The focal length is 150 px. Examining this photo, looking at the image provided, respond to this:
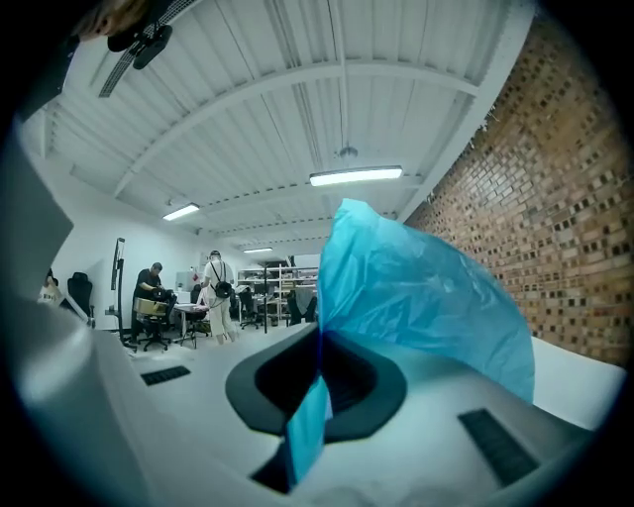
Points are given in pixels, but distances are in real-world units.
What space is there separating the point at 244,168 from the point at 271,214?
151.3 centimetres

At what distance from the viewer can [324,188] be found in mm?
2409

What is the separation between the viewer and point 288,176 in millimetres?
2212

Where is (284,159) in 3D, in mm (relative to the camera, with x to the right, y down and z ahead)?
(-469, -1259, 1864)

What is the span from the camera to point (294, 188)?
2450 millimetres

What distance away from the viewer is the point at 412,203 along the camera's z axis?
2.437 metres

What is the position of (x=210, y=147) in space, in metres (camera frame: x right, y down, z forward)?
(-1.391, -1.340, 1.455)

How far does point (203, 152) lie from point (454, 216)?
3283mm

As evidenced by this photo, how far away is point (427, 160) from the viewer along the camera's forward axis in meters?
1.725

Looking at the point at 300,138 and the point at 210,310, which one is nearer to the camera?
the point at 300,138

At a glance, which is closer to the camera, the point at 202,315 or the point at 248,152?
the point at 248,152

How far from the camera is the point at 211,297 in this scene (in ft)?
6.777

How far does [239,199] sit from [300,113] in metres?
1.962

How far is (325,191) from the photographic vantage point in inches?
94.92

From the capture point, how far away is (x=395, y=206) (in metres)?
3.080

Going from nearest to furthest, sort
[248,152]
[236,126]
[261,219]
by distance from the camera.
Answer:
[236,126], [248,152], [261,219]

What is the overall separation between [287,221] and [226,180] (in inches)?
73.91

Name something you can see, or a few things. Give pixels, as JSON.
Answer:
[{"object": "blue film", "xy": [417, 296]}]
